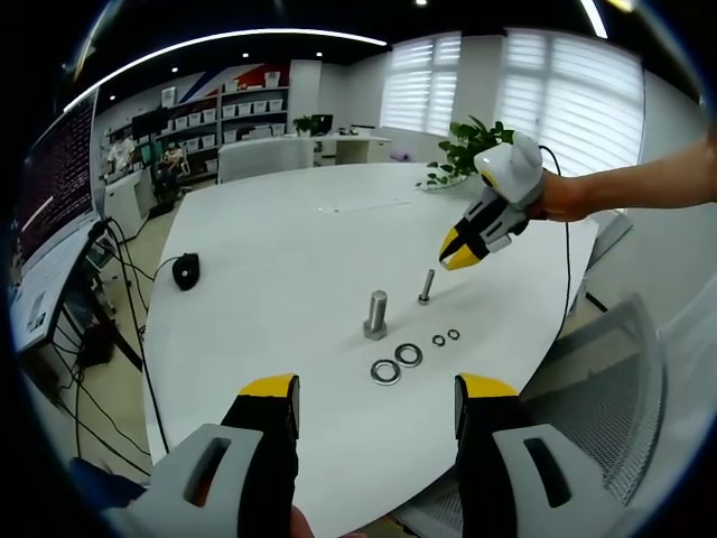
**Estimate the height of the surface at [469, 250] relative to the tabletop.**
4.4 inches

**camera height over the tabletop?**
10.0 inches

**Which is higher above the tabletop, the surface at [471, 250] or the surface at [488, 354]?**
the surface at [471, 250]

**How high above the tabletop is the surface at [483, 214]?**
6.0 inches

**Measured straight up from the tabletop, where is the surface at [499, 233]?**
5.9 inches

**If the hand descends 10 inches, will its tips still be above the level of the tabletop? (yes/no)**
no

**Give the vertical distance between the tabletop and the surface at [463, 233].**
4.7 inches

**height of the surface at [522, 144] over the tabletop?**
10.4 inches

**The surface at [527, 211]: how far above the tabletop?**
7.4 inches

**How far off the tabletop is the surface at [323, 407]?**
0.0 inches

